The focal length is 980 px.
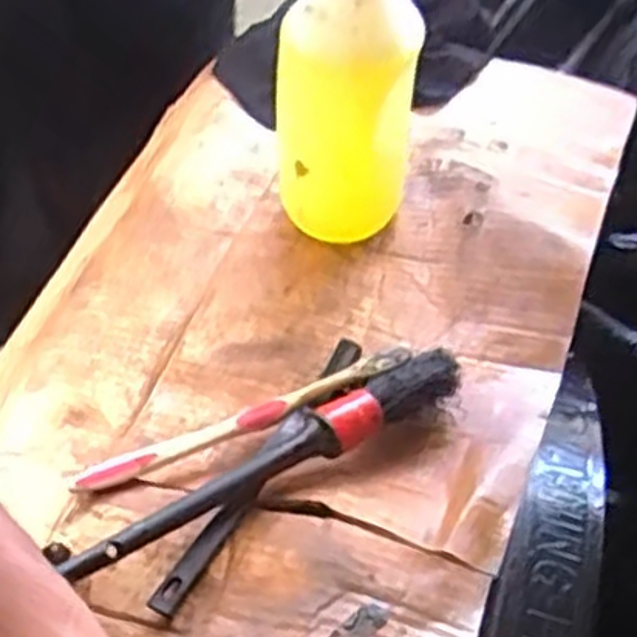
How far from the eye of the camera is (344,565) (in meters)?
0.411

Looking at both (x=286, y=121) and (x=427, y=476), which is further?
(x=286, y=121)

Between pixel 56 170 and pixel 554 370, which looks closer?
pixel 554 370

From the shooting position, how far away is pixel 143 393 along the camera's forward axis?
0.512 metres

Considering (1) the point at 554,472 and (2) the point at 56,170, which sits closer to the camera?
(1) the point at 554,472

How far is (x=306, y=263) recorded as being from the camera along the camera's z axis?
56.8 cm

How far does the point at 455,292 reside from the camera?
21.73 inches

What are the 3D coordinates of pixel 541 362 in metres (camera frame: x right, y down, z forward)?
(0.115, 0.025, 0.518)

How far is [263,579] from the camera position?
1.356 feet

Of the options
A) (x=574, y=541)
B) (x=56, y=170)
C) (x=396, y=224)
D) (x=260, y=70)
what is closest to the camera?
(x=574, y=541)

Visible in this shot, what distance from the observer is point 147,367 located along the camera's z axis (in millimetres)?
524

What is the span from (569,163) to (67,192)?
59.8cm

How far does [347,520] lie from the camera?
1.410 ft

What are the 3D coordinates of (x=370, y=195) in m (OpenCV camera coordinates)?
(0.026, -0.062, 0.537)

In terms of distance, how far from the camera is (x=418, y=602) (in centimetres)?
40.1

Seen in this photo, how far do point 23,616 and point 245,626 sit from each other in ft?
0.419

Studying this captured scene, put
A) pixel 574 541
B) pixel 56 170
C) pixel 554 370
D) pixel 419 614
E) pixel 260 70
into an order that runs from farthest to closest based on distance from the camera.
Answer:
pixel 56 170, pixel 260 70, pixel 554 370, pixel 574 541, pixel 419 614

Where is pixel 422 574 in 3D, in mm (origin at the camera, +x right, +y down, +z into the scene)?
(44, 110, 410)

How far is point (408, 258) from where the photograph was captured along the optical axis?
1.880 feet

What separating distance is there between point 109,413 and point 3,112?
612mm

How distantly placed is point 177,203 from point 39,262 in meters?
0.507

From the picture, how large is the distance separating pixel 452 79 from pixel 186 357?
0.892 feet

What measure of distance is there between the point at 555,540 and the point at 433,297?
6.39 inches
